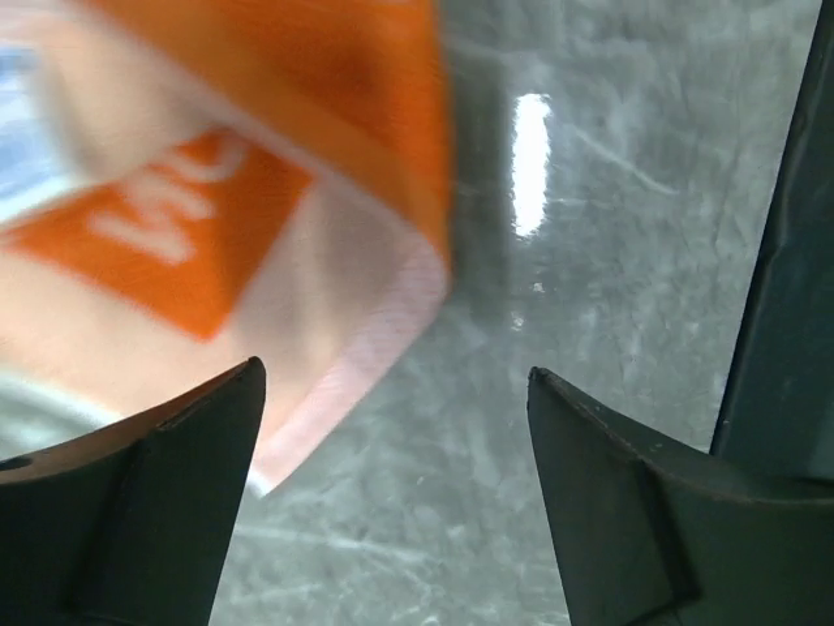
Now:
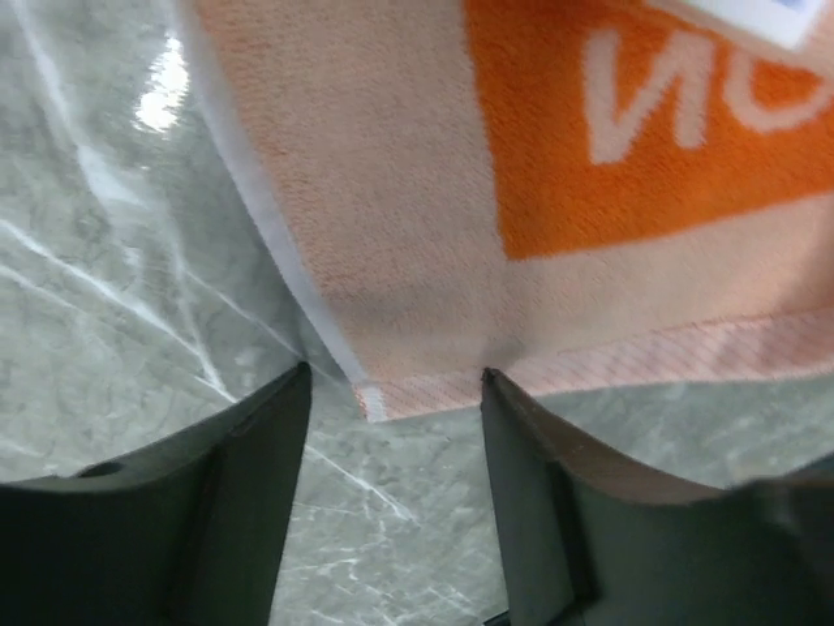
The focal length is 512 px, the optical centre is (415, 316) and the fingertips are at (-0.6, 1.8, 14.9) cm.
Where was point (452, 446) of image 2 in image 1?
[370, 480]
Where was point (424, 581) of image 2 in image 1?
[524, 616]
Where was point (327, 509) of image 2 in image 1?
[352, 577]
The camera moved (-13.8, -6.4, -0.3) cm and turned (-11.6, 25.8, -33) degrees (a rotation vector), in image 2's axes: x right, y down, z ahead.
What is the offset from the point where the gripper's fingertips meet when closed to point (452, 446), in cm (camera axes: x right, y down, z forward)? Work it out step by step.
In image 1: (370, 480)
Lens distortion: small
With the camera's turn undone = (370, 480) rotated by (11.6, -25.8, 33) degrees = (59, 265)
Shift in x = 59 - 452 = -393 px
Pixels from centre = 59 - 415 = -356 px
Depth = (focal length · move right - pixels from centre · move ahead) / shift = (512 · (-13.8) - (-356) · (-0.3)) / (-393) = (-7065.6 - 106.8) / (-393) = -7172.4 / (-393) = 18.3 cm
Right of the camera = (x - centre x) · depth / focal length = (452 - 415) · 18.3 / 512 = 1.3 cm
Down from the camera = (y - centre y) · depth / focal length = (446 - 316) · 18.3 / 512 = 4.6 cm
From the fingertips = (right, down, depth) - fingertips = (1.3, 4.6, 18.3) - (-0.6, 1.8, 14.9) = (1.9, 2.8, 3.4) cm
Would closing now pinch that exact spot? no
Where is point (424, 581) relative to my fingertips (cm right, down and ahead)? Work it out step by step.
In image 1: (524, 616)
Lens distortion: small
With the camera's turn undone = (524, 616) rotated by (11.6, -25.8, 33) degrees = (151, 455)
Shift in x = 151 - 424 = -273 px
Pixels from centre = 151 - 415 = -264 px
Depth = (focal length · move right - pixels from centre · move ahead) / shift = (512 · (-13.8) - (-264) · (-0.3)) / (-273) = (-7065.6 - 79.2) / (-273) = -7144.8 / (-273) = 26.2 cm
Right of the camera = (x - centre x) · depth / focal length = (424 - 415) · 26.2 / 512 = 0.5 cm
Down from the camera = (y - centre y) · depth / focal length = (581 - 316) · 26.2 / 512 = 13.6 cm
From the fingertips = (right, down, depth) - fingertips = (0.5, 13.6, 26.2) - (-0.6, 1.8, 14.9) = (1.1, 11.8, 11.3) cm
Would closing now pinch that exact spot? no
